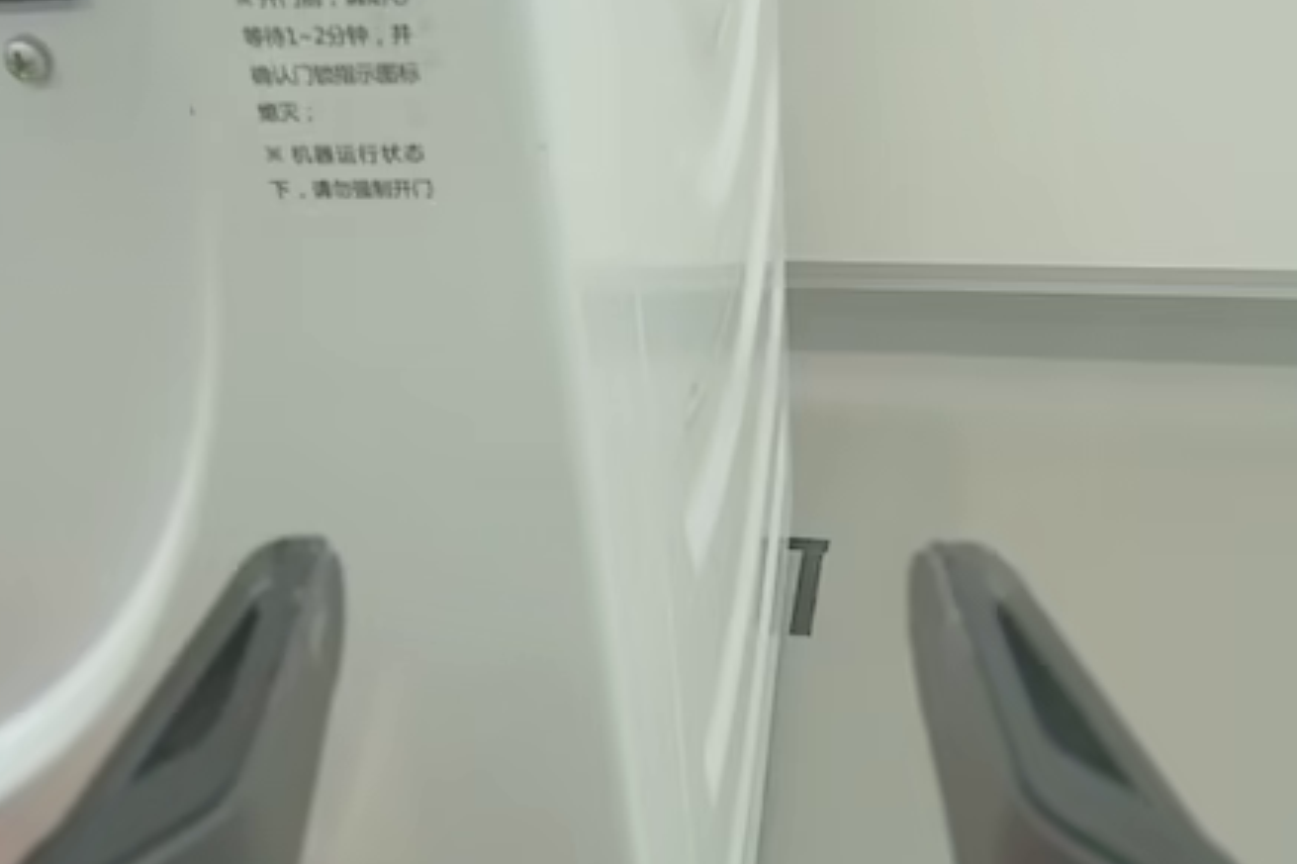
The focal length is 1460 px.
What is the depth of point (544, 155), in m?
0.229
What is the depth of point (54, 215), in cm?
27.1
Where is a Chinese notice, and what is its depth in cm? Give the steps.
Position in the image: (324, 25)
Endpoints: (230, 70), (441, 58)
Apparent size = sqrt((441 - 230)^2 + (70 - 58)^2) = 211 px
Real size: about 3.3 cm
Depth = focal length * real size / apparent size = 1460 * 3.3 / 211 = 22.8 cm
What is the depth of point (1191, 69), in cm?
79.1
